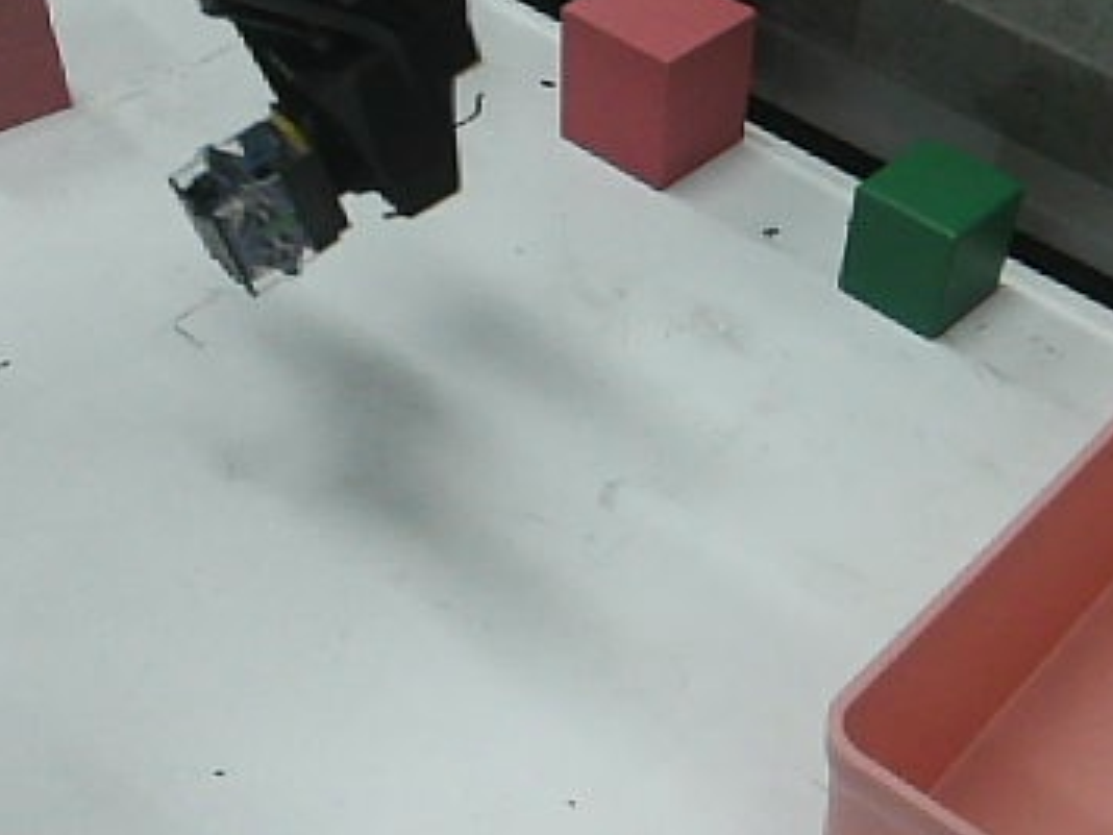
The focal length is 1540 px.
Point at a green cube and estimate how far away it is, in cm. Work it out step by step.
Pixel: (933, 217)
Edges: (888, 313), (968, 154)
Size in pixels = sqrt((968 - 888)**2 + (313 - 154)**2) = 178 px
Actual size ~ 6.8 cm
Depth = focal length * actual size / size in pixels = 1540 * 6.8 / 178 = 58.8 cm
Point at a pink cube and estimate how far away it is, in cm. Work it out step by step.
Pixel: (654, 45)
Edges: (564, 75), (751, 75)
Size in pixels = 751 - 564 = 187 px
Actual size ~ 8.1 cm
Depth = focal length * actual size / size in pixels = 1540 * 8.1 / 187 = 66.7 cm
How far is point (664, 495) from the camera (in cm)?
55.6
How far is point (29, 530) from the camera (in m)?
0.526
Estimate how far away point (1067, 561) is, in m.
0.472
